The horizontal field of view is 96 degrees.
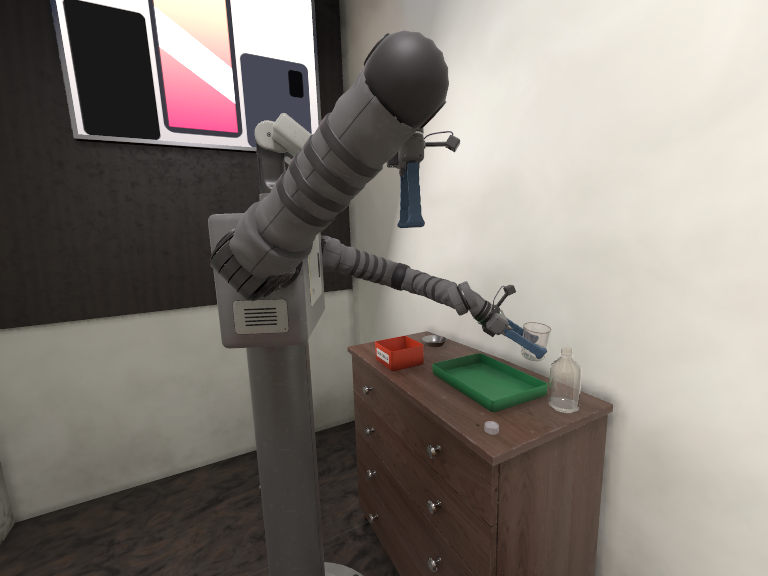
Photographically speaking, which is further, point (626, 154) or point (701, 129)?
point (626, 154)

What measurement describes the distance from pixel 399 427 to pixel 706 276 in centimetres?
86.0

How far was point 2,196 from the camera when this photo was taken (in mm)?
1402

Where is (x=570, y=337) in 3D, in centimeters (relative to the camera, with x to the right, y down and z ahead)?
(53.7, 14.2, 99.3)

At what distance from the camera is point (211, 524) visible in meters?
1.53

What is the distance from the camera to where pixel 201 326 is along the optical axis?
5.975ft

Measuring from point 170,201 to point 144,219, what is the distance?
0.467ft

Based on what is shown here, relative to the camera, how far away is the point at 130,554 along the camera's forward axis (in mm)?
1397

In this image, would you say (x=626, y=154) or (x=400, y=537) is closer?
(x=626, y=154)

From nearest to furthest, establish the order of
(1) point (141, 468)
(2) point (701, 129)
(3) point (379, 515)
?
(2) point (701, 129) < (3) point (379, 515) < (1) point (141, 468)

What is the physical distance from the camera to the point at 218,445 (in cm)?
194.2

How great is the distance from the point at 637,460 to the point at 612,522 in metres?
0.22

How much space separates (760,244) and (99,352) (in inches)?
91.02

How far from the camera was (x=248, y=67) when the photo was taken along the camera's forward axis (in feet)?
5.62

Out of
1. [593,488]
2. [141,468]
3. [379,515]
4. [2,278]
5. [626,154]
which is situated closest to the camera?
[626,154]

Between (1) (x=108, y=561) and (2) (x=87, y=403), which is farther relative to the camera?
(2) (x=87, y=403)

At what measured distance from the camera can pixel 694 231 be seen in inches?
28.79

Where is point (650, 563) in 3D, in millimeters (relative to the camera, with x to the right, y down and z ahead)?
(679, 702, 879)

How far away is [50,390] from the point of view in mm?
1568

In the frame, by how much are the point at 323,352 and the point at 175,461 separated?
0.96m

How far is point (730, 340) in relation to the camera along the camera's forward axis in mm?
702

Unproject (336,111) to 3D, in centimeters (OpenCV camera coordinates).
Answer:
(-5.6, -20.6, 40.4)

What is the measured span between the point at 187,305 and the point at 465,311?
1471 millimetres
